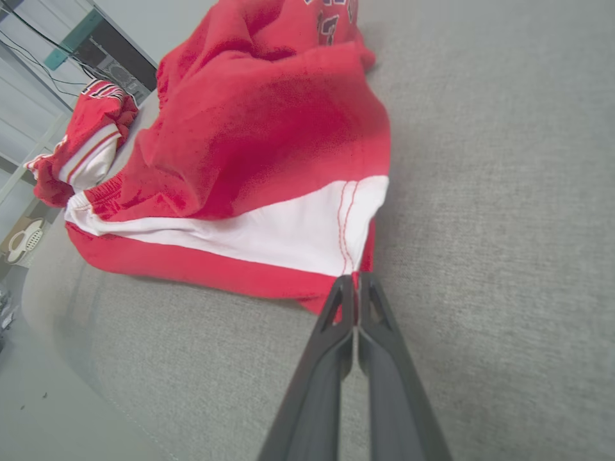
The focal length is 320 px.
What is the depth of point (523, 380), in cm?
9.6
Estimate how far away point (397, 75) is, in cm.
20.4
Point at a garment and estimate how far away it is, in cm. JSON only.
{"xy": [68, 170], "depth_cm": 38.2}
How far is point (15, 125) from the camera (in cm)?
169.2
